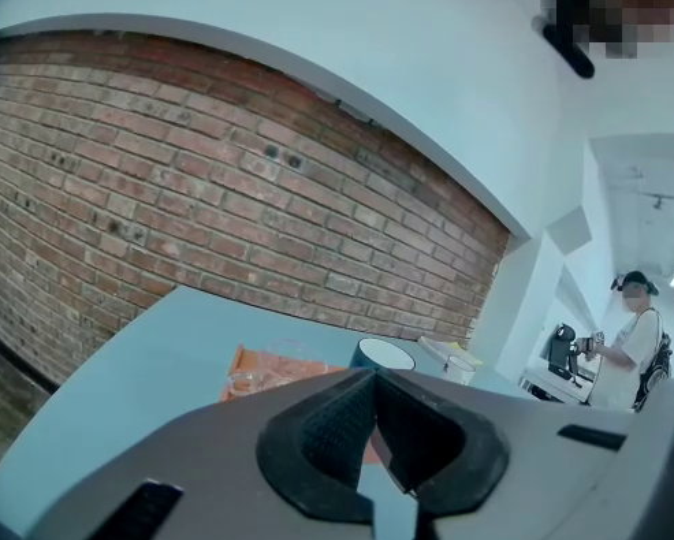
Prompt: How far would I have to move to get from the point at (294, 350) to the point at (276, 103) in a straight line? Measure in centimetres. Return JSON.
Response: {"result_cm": 66.6}

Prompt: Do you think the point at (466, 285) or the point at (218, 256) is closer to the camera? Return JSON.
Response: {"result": "point at (218, 256)"}

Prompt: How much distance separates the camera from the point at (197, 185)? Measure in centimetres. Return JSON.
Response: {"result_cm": 49.9}

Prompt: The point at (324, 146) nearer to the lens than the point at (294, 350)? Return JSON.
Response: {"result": false}

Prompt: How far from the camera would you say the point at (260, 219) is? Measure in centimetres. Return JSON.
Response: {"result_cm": 56.2}

